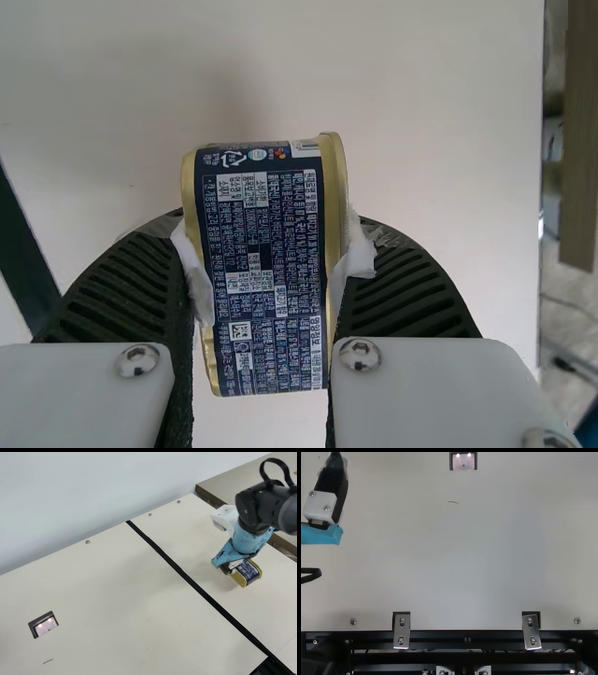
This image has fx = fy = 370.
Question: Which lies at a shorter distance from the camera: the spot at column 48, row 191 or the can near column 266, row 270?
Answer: The can near column 266, row 270 is closest.

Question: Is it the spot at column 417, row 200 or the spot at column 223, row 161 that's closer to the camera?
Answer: Closer: the spot at column 223, row 161

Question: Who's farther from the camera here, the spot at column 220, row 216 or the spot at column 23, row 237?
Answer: The spot at column 23, row 237 is more distant.

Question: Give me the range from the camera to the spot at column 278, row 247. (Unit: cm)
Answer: Looks like 11.0 cm.

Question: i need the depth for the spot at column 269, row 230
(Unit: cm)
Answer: About 10.8 cm from the camera.

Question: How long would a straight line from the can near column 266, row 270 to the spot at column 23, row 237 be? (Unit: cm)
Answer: They're about 12.7 cm apart.

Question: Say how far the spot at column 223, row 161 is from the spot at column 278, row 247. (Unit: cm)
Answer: About 3.0 cm apart.

